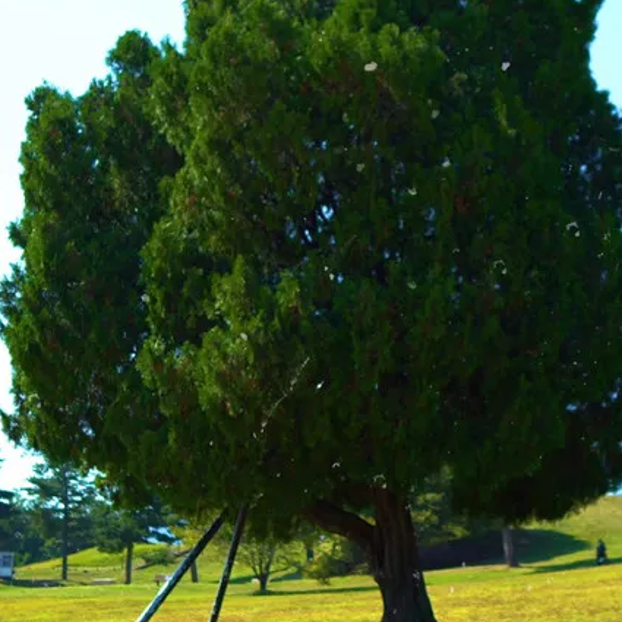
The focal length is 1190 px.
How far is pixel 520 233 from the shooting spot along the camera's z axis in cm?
2154

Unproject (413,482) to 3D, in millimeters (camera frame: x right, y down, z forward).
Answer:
(1841, 3074, 21584)

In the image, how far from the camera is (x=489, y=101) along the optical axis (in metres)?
22.5

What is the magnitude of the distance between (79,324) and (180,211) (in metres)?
3.19

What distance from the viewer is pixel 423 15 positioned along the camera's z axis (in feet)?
78.6

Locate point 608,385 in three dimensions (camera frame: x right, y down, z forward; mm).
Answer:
(5834, 1463, 23524)

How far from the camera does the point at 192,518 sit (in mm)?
24349

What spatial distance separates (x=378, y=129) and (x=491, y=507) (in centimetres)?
922

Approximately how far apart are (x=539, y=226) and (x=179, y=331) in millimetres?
6986

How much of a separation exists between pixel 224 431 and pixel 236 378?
103cm

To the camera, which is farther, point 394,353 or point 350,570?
point 350,570

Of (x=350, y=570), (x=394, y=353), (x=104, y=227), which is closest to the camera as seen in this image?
(x=394, y=353)

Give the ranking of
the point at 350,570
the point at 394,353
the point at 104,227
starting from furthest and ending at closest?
the point at 350,570, the point at 104,227, the point at 394,353

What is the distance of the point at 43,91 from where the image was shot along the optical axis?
2687 centimetres

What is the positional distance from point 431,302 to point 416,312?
0.33m

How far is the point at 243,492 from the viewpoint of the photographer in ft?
71.1

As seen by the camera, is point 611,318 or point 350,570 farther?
point 350,570

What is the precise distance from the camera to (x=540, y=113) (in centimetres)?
2387

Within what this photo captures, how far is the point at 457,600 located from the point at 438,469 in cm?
2474

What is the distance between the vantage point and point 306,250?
2222 cm

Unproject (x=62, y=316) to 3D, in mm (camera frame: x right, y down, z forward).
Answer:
(-4990, 116, 23942)

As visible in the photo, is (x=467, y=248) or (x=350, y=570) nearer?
(x=467, y=248)

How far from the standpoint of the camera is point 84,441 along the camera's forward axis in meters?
24.3
